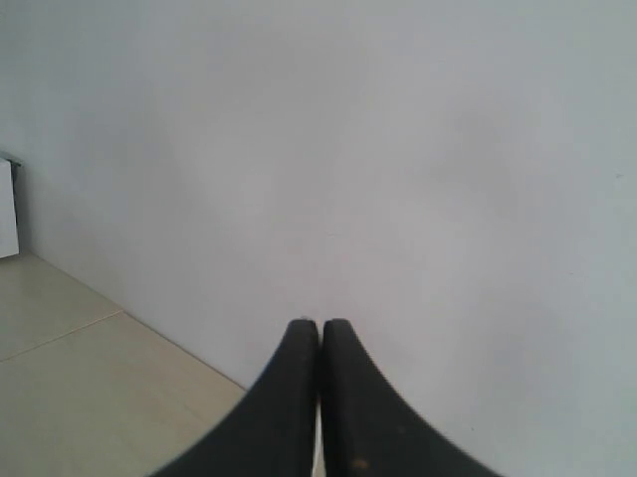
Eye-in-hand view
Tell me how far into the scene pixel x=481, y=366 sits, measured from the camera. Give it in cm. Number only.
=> 61.6
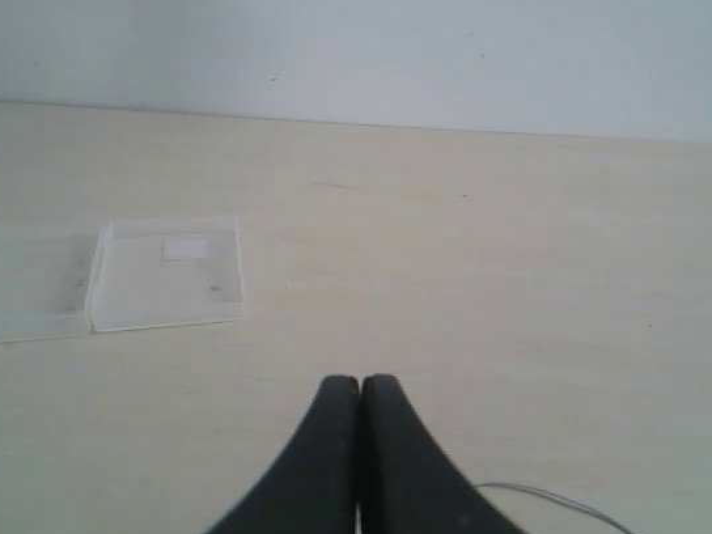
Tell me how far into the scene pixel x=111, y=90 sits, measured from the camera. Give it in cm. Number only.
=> 68.2
